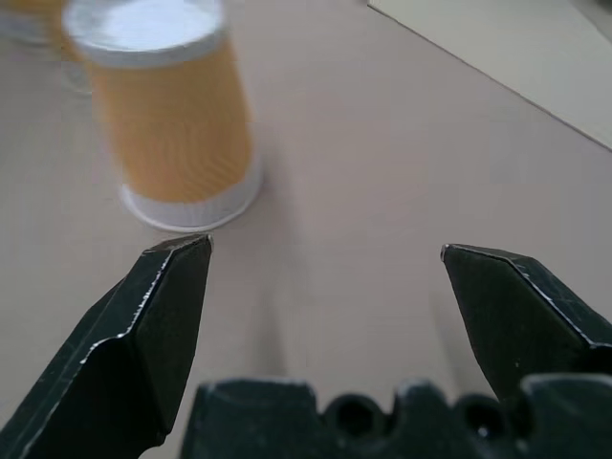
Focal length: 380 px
[request] Which sits closer to the camera, the spot at (295, 397) or the spot at (185, 306), in this frame?
[reply] Between the spot at (295, 397) and the spot at (185, 306), the lens is nearest to the spot at (295, 397).
[request] Find how much deeper the spot at (142, 14) is than the spot at (182, 274) in this image. Report lengths in centimetres.
[reply] From the viewpoint, the spot at (142, 14) is farther than the spot at (182, 274) by approximately 5.8cm.
[request] How far into the scene is the spot at (198, 280), counting from the camera in centimetres?
[reply] The range from the camera to the spot at (198, 280) is 8.9cm.
[request] Can you estimate how far the spot at (185, 306) is from the spot at (142, 14) in centimetres?
[reply] The straight-line distance between the spot at (142, 14) and the spot at (185, 306) is 11.4cm.
[request] What's the camera depth reading for the spot at (207, 219) in centimetres?
[reply] In camera coordinates, the spot at (207, 219) has a depth of 17.6cm.
